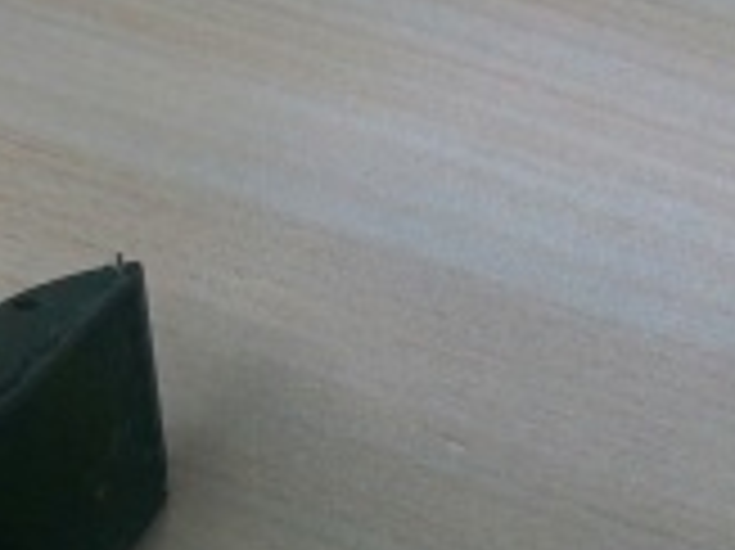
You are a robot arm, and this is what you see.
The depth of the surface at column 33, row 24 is 14 cm.
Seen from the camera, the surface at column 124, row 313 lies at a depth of 8 cm.
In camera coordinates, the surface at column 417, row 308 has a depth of 11 cm.
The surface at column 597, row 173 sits 11 cm from the camera.
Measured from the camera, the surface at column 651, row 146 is 12 cm away.
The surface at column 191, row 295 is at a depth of 12 cm.
